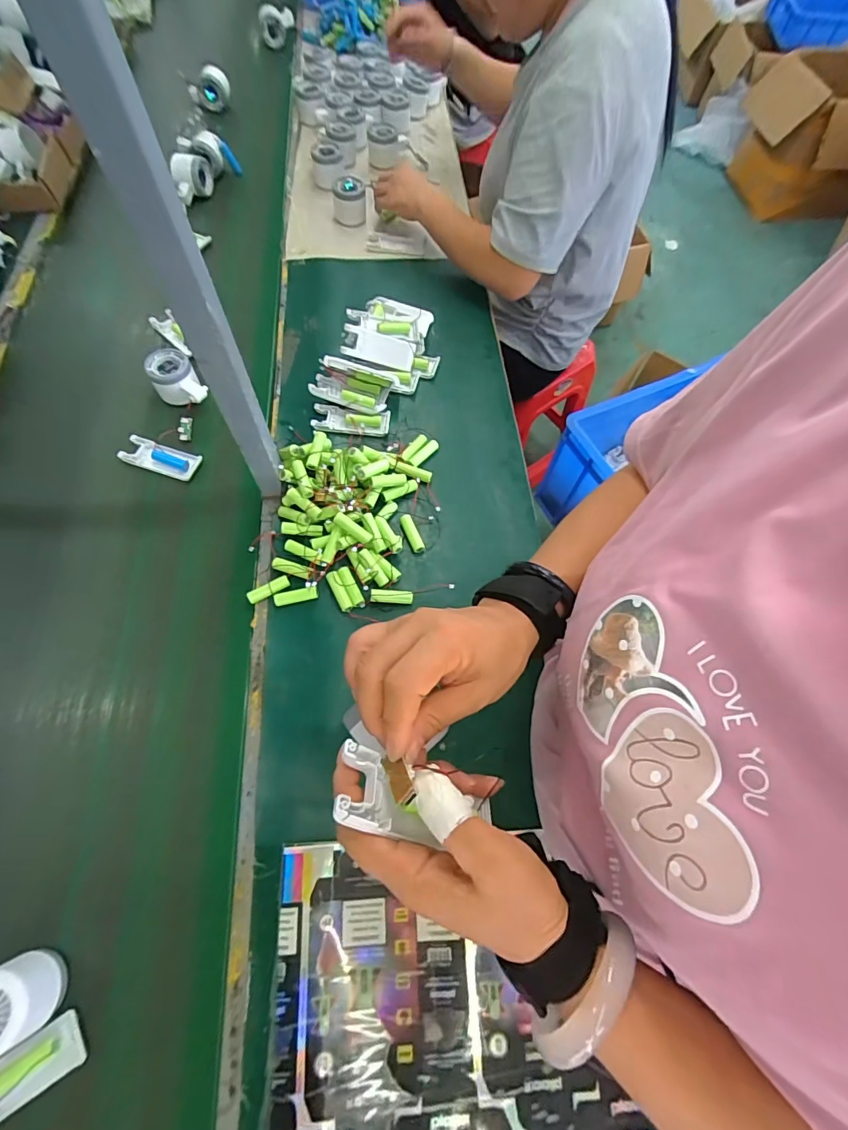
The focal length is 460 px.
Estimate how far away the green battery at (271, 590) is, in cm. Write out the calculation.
Edges: (247, 600), (289, 579)
Actual size ≈ 5.5 cm
Size in pixels = √((289 − 247)² + (600 − 579)²) = 47 px
Distance from the camera = focal length × actual size ÷ size in pixels = 460 × 5.5 ÷ 47 = 53.8 cm
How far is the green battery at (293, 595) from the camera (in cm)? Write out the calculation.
Edges: (273, 602), (318, 591)
Actual size ≈ 5.4 cm
Size in pixels = √((318 − 273)² + (602 − 591)²) = 46 px
Distance from the camera = focal length × actual size ÷ size in pixels = 460 × 5.4 ÷ 46 = 54.0 cm
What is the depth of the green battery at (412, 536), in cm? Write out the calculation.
Edges: (402, 514), (421, 553)
Actual size ≈ 5.3 cm
Size in pixels = √((421 − 402)² + (553 − 514)²) = 43 px
Distance from the camera = focal length × actual size ÷ size in pixels = 460 × 5.3 ÷ 43 = 56.7 cm
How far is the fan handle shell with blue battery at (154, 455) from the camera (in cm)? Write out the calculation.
Edges: (119, 451), (194, 474)
Actual size ≈ 10.8 cm
Size in pixels = √((194 − 119)² + (474 − 451)²) = 78 px
Distance from the camera = focal length × actual size ÷ size in pixels = 460 × 10.8 ÷ 78 = 63.7 cm
